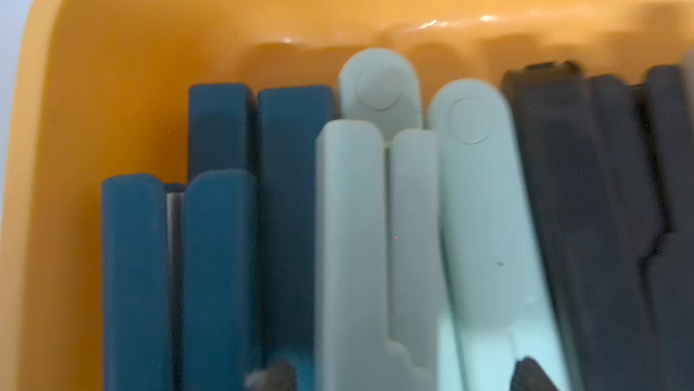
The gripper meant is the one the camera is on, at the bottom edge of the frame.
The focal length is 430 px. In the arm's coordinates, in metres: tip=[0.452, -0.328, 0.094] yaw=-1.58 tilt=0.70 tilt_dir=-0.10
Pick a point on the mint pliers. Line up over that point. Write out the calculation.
Mint pliers: at (373, 292)
Where the gripper would land: (395, 354)
Error right in the picture: about -0.006 m
Error up in the picture: about 0.015 m
Picture right, in the arm's axes = (cos(yaw), sin(yaw)) = (cos(-1.58), sin(-1.58)) = (-0.009, -1.000)
Picture up, in the arm's axes = (-sin(yaw), cos(yaw)) = (1.000, -0.009)
Move = error right * picture right + error up * picture up = -0.006 * (-0.009, -1.000) + 0.015 * (1.000, -0.009) = (0.015, 0.006) m
Target = tip + move = (0.452, -0.328) + (0.015, 0.006) = (0.467, -0.322) m
Distance to move = sqrt(0.015^2 + 0.006^2) = 0.016 m
Lined up to begin with (within 0.02 m)? 0.016 < 0.02, so yes
